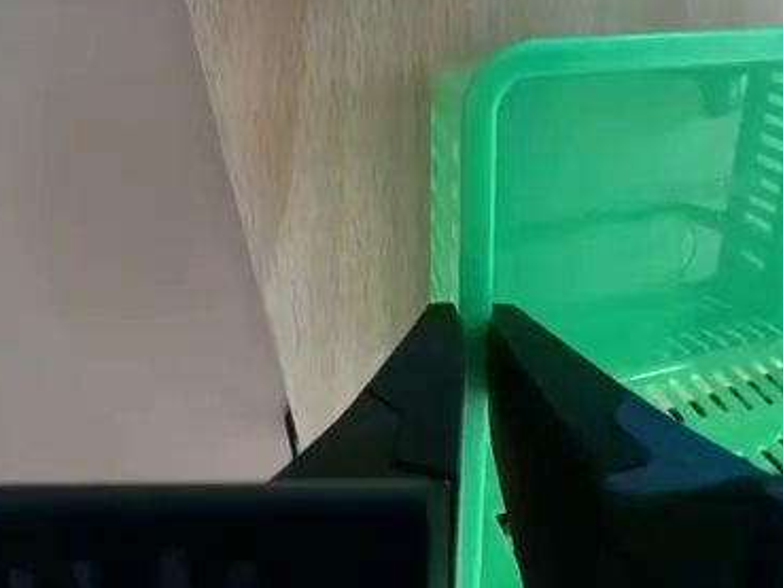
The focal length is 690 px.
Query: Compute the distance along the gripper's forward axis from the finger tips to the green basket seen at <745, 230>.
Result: 92 millimeters or so.
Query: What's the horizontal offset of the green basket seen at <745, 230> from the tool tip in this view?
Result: That's 83 millimeters to the right.
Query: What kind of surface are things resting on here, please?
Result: A light wood-grain surface
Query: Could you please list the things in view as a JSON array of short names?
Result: ["green plastic basket", "black gripper", "wooden surface"]
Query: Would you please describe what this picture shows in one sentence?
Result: A black gripper is positioned at the rim of an empty-looking green plastic basket with slotted sides, which rests on a light wood-grain surface.
